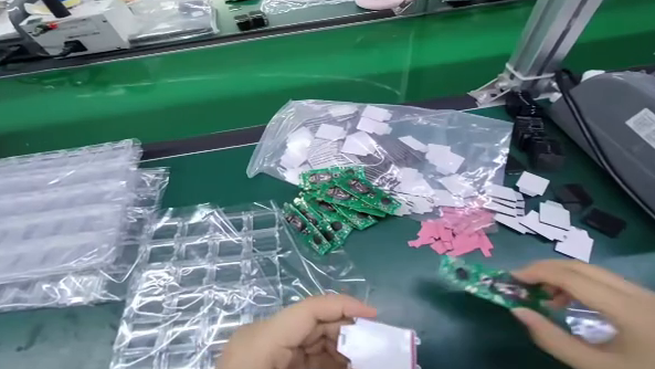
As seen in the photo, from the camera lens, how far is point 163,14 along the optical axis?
715 mm

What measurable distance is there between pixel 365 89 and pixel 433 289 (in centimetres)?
70.7

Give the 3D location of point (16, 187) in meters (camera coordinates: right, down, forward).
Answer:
(-0.350, 0.004, 0.395)

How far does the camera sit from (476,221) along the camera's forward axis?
14.91 inches

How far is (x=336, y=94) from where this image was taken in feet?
2.866

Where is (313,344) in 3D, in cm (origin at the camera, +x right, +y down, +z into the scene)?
(-0.8, 11.0, 22.5)

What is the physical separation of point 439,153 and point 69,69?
2.456ft

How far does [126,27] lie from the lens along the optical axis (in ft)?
2.116

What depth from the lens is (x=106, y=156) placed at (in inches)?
16.25

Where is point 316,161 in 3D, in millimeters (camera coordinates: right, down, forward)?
(-13, -37, 416)

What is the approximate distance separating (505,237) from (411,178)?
0.113 meters

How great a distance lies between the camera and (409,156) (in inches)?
16.18

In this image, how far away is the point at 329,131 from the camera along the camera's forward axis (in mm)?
432

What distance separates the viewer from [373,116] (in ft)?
1.532

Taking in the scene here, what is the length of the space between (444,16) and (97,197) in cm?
75.6

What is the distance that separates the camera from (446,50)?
75.6 cm
